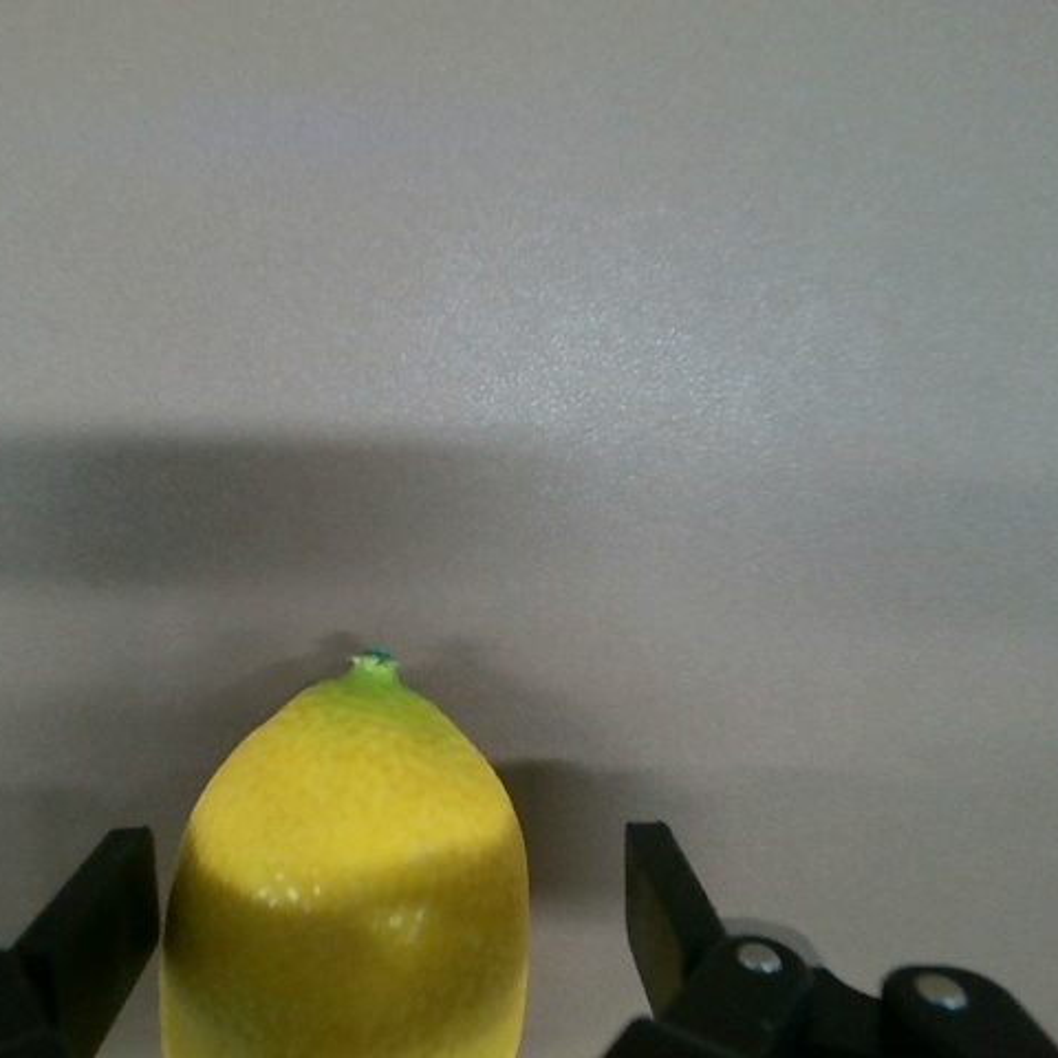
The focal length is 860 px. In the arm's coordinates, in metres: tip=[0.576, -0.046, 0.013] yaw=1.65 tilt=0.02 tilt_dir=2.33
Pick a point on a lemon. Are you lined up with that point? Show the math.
Lemon: pixel (347, 898)
Spot straight below the gripper: (392, 843)
Gap right in the picture ~ -0.004 m
Gap up in the picture ~ 0.011 m, ignoring height (the point only appears below the landing spot because of the viewpoint)
Picture right, in the arm's axes = (cos(yaw), sin(yaw)) = (cos(1.65), sin(1.65)) = (-0.079, 0.997)
Picture up, in the arm's axes = (-sin(yaw), cos(yaw)) = (-0.997, -0.079)
Move = gap right * picture right + gap up * picture up = -0.004 * (-0.079, 0.997) + 0.011 * (-0.997, -0.079) = (-0.011, -0.005) m
Target = tip + move = (0.576, -0.046) + (-0.011, -0.005) = (0.565, -0.051) m
Length of the move = sqrt((-0.011)**2 + (-0.005)**2) = 0.012 m
Lined up (within 0.02 m)? 0.012 < 0.02, so yes
